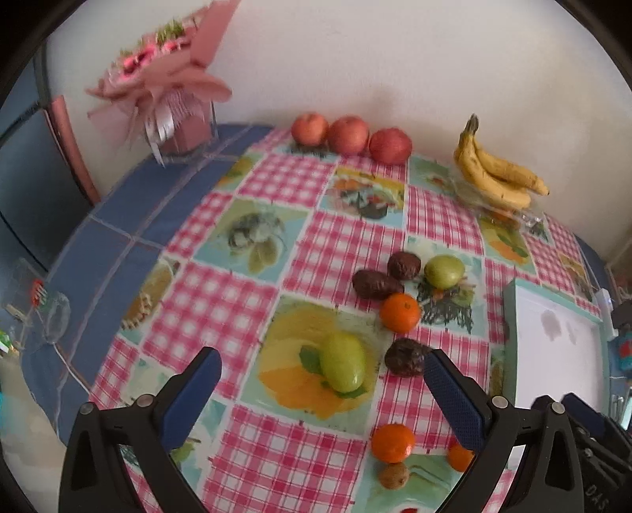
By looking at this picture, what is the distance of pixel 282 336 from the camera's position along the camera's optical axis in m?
0.209

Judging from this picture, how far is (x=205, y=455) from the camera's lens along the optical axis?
14.3 cm

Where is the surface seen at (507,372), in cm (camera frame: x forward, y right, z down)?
(17.9, 19.2, 9.7)

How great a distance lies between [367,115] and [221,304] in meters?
0.410

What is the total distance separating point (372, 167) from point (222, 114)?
14.98 inches

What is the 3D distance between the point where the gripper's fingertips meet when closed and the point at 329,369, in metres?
0.052

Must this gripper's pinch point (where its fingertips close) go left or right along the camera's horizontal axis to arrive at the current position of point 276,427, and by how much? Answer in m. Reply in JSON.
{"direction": "left", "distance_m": 0.034}

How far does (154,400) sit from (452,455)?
218 millimetres

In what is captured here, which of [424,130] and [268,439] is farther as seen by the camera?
[424,130]

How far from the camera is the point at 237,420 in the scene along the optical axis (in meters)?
0.166

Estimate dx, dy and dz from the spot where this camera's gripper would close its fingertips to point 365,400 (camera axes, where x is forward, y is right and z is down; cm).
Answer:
(5.1, 3.8, 6.7)

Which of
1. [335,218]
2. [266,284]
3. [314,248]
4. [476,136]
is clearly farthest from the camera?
[476,136]

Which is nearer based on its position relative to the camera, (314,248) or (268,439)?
(268,439)

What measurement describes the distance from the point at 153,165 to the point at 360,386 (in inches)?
20.55

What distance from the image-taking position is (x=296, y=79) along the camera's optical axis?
0.347m

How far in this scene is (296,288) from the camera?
235 mm

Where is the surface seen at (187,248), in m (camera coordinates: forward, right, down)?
(0.256, -0.157, -0.035)

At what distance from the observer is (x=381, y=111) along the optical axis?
0.360 metres

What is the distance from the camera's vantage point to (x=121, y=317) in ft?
0.663

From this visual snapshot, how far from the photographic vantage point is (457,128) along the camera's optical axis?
33.1cm

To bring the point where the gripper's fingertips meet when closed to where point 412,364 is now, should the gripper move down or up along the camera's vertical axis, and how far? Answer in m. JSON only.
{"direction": "down", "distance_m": 0.033}

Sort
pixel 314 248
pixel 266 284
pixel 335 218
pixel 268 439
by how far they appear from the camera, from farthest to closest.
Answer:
pixel 335 218, pixel 314 248, pixel 266 284, pixel 268 439

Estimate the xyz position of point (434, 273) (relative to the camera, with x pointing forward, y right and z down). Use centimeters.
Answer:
(22.3, 11.4, -0.4)

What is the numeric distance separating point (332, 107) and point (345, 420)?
0.489 m

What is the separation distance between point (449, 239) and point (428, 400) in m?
0.197

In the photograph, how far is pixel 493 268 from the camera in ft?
0.844

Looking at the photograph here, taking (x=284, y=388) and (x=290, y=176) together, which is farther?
(x=290, y=176)
